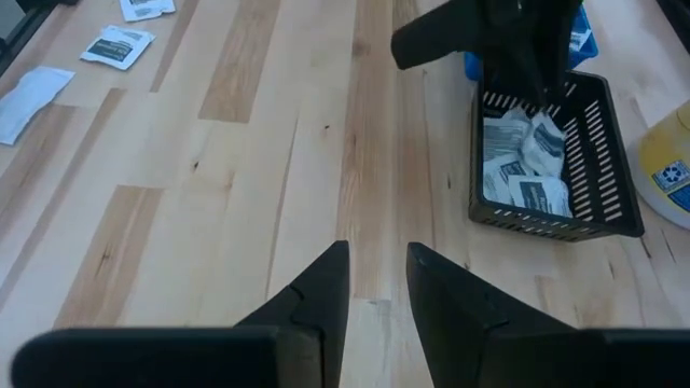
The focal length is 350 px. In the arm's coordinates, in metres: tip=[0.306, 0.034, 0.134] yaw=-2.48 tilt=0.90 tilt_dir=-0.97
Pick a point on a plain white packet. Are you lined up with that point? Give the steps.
Plain white packet: at (44, 81)
Going straight down, the gripper lands at: (345, 335)
Error right in the picture ≈ -0.277 m
Error up in the picture ≈ 0.209 m
Picture right, in the arm's axes = (cos(yaw), sin(yaw)) = (cos(-2.48), sin(-2.48)) = (-0.789, -0.614)
Picture up, in the arm's axes = (-sin(yaw), cos(yaw)) = (0.614, -0.789)
Move = error right × picture right + error up × picture up = -0.277 × (-0.789, -0.614) + 0.209 × (0.614, -0.789) = (0.347, 0.005) m
New position = tip + move = (0.306, 0.034) + (0.347, 0.005) = (0.653, 0.039) m
Length of the move = √(0.347² + 0.005²) = 0.347 m
Lined up (within 0.02 m)? 0.347 ≥ 0.02, so no
